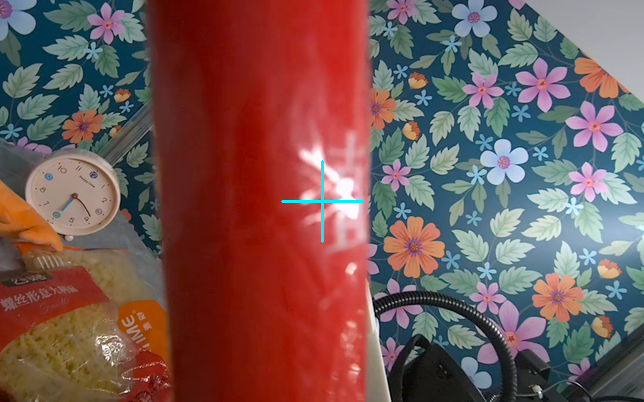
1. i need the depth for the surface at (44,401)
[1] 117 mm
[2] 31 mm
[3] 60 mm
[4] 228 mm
[4] 228 mm
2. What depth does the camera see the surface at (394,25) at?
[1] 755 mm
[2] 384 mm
[1] 755 mm
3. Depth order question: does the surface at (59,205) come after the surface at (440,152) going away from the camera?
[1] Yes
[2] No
[2] No
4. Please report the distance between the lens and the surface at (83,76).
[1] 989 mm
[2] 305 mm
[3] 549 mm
[3] 549 mm
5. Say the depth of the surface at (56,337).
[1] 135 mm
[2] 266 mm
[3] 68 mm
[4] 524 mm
[2] 266 mm
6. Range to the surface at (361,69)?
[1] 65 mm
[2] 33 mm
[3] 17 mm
[1] 65 mm
